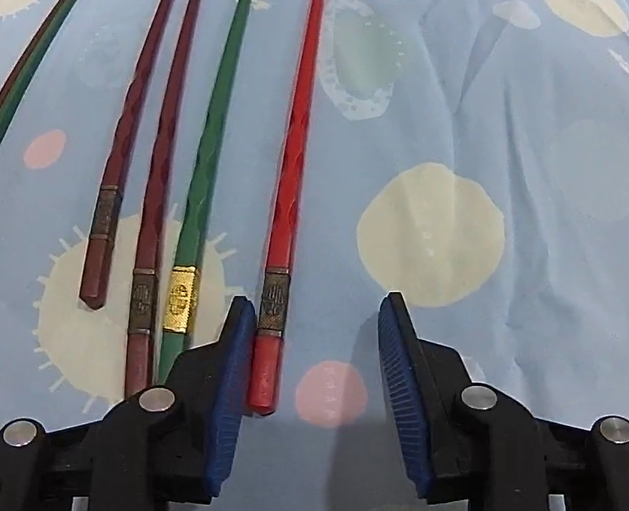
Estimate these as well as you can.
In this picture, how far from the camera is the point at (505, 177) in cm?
about 14.8 cm
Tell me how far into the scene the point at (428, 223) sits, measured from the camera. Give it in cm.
about 14.3 cm
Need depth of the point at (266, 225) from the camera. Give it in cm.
about 14.4 cm
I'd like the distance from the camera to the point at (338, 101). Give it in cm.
about 16.5 cm
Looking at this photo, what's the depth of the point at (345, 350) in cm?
about 12.7 cm
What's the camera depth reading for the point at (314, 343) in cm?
about 12.8 cm
